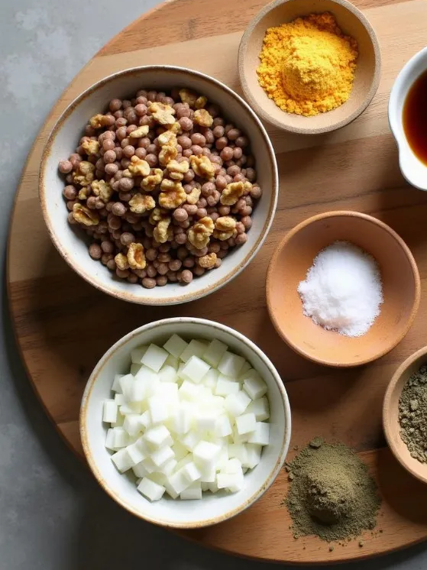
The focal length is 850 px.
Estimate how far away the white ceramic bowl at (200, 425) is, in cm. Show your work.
Opposite edges: (79, 422), (291, 422)
Actual size: about 12.4 cm
Size in the image = 291 - 79 = 212 px
Distance from the camera = focal length * actual size / size in the image = 850 * 12.4 / 212 = 49.7 cm
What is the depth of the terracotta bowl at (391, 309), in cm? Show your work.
Opposite edges: (342, 210), (342, 367)
Actual size: about 9.8 cm
Size in the image = 367 - 210 = 157 px
Distance from the camera = focal length * actual size / size in the image = 850 * 9.8 / 157 = 53.1 cm
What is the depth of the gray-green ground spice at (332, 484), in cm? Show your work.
Opposite edges: (332, 443), (332, 541)
Actual size: about 6.1 cm
Size in the image = 541 - 443 = 98 px
Distance from the camera = focal length * actual size / size in the image = 850 * 6.1 / 98 = 52.9 cm
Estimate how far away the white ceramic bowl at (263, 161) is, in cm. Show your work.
Opposite edges: (38, 185), (279, 185)
Actual size: about 14.2 cm
Size in the image = 279 - 38 = 241 px
Distance from the camera = focal length * actual size / size in the image = 850 * 14.2 / 241 = 50.1 cm
